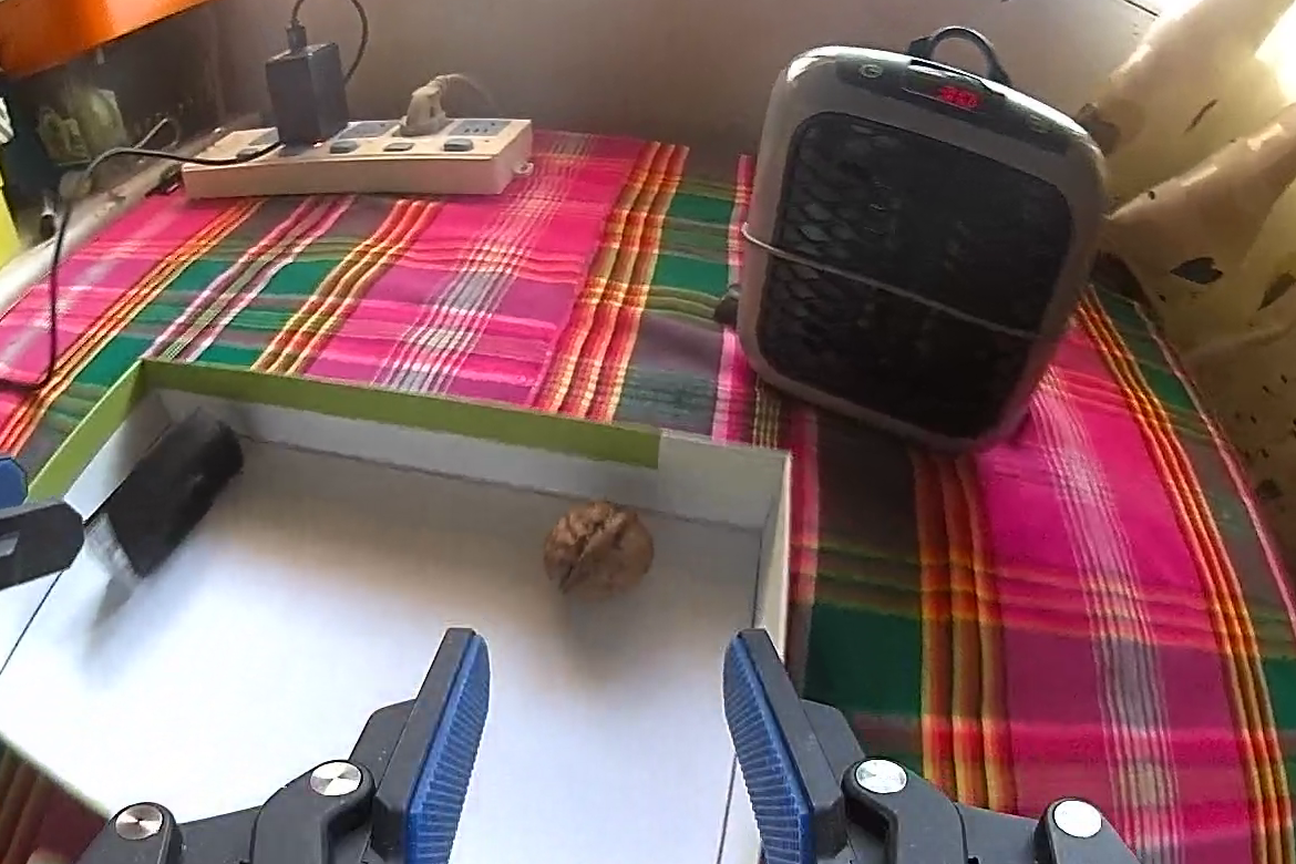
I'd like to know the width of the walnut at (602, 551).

2.9 cm

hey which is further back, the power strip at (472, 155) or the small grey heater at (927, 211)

the power strip

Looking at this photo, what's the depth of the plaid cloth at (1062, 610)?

19.1 cm

